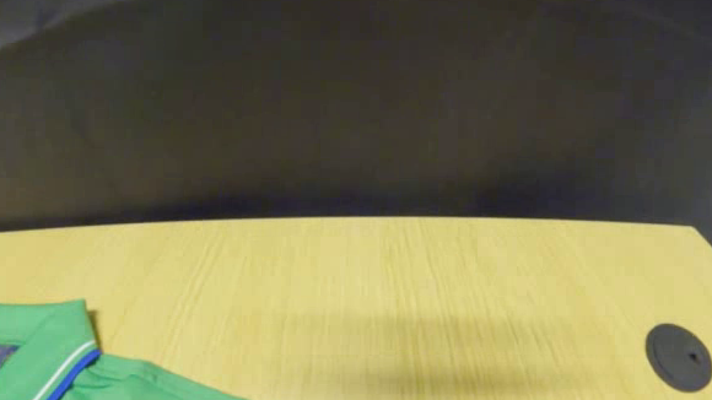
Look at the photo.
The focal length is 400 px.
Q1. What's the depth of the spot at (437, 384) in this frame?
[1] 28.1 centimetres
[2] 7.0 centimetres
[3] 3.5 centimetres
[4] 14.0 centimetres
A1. [4]

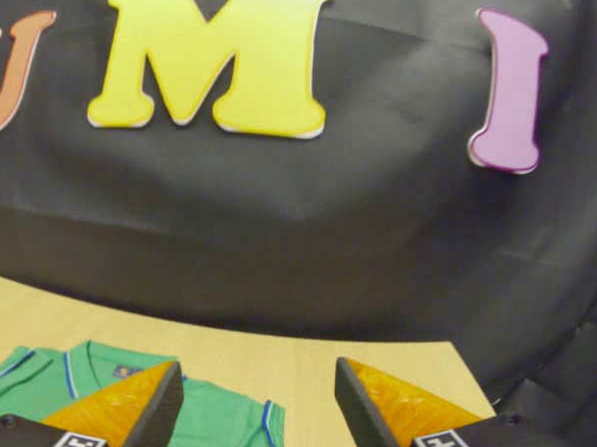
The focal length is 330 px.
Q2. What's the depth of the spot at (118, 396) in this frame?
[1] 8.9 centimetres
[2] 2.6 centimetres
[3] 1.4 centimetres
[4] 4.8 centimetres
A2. [1]

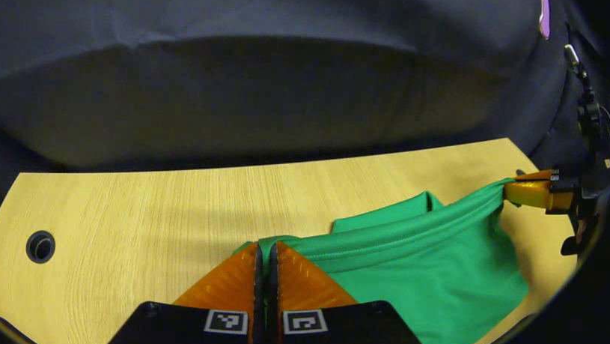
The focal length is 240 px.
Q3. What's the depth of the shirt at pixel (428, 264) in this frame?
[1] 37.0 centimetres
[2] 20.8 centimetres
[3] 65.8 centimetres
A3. [2]

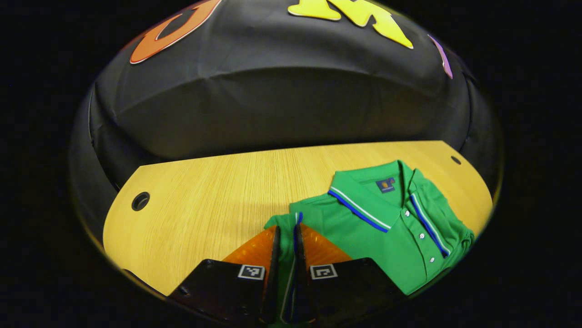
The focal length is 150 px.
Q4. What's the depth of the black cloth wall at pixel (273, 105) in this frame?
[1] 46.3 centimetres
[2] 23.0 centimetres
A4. [2]

